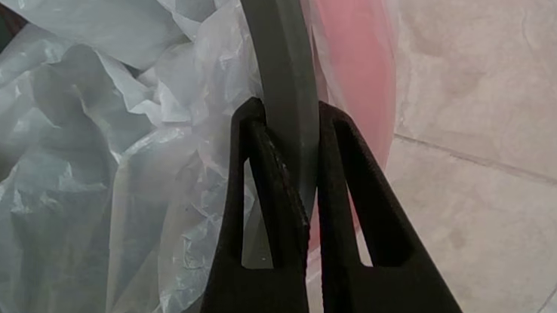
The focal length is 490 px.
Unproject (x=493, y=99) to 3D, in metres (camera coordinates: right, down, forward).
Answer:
(0.176, -0.048, 0.401)

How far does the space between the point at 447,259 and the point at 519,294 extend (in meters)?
0.087

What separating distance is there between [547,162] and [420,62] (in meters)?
0.147

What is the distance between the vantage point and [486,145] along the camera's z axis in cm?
42.2

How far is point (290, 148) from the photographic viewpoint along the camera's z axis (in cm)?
11.3

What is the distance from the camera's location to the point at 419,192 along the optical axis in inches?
17.65

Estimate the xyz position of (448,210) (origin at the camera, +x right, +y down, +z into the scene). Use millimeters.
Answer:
(157, 50, 456)

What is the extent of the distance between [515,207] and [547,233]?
0.044m

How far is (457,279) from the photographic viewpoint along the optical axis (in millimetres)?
496

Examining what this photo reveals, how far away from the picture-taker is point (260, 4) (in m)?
0.104

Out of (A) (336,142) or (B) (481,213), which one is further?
(B) (481,213)

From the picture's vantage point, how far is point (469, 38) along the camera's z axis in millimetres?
378

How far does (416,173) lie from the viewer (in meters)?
0.440

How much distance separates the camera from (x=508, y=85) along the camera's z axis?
394mm
